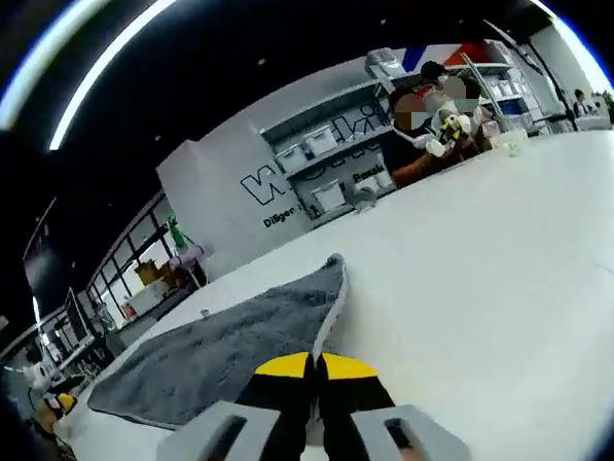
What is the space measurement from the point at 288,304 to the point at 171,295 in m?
2.539

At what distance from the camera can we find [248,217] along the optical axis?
10.152 feet

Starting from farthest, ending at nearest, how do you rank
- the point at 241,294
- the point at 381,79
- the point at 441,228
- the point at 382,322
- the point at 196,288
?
the point at 196,288 > the point at 381,79 > the point at 241,294 > the point at 441,228 > the point at 382,322

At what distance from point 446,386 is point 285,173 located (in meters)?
2.503

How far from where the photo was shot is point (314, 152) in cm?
226.6

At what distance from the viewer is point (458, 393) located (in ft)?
0.218

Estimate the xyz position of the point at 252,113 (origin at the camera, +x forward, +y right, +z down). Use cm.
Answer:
(292.1, -84.9, -182.0)

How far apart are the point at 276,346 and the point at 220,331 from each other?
0.581 ft

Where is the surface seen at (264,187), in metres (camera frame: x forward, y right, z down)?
(3.065, -0.613, -0.626)

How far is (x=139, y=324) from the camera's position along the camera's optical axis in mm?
1739

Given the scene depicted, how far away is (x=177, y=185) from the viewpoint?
9.570 ft

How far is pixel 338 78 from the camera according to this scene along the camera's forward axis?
109.72 inches

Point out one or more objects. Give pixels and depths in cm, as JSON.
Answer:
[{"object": "towel", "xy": [211, 346], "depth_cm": 28.0}, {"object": "wide white tabletop", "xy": [499, 284], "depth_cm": 11.5}]

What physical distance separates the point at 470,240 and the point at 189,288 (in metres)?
3.014

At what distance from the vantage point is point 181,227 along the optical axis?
2.967 meters

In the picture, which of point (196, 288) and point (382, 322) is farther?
point (196, 288)

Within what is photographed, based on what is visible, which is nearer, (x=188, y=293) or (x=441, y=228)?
(x=441, y=228)

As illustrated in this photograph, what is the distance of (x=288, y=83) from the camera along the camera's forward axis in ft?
9.430
